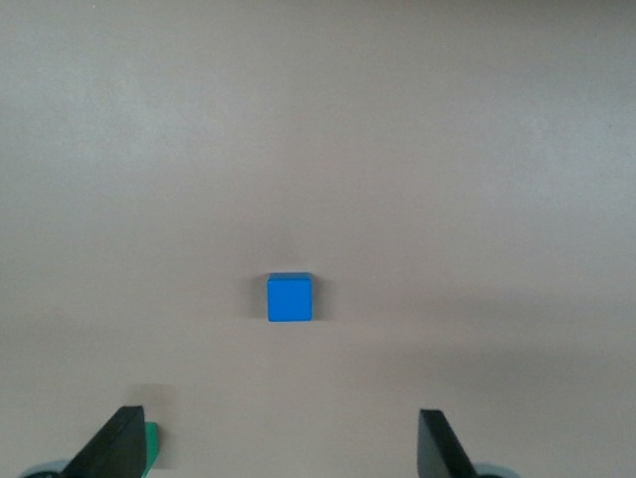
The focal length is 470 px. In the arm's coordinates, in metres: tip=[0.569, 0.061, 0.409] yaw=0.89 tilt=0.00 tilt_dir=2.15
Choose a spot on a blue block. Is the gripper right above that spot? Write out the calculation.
Blue block: pixel (289, 299)
Spot straight below the gripper: (305, 262)
Error right in the picture: about -0.017 m
Error up in the picture: about -0.037 m
Picture right, in the arm's axes = (cos(yaw), sin(yaw)) = (cos(0.89), sin(0.89)) = (0.629, 0.777)
Picture up, in the arm's axes = (-sin(yaw), cos(yaw)) = (-0.777, 0.629)
Move = error right * picture right + error up * picture up = -0.017 * (0.629, 0.777) + (-0.037) * (-0.777, 0.629) = (0.018, -0.036) m
Goal = tip + move = (0.569, 0.061) + (0.018, -0.036) = (0.587, 0.025) m
Distance to move = sqrt(0.018^2 + (-0.036)^2) = 0.040 m
Lined up (within 0.02 m)? 0.040 >= 0.02, so no
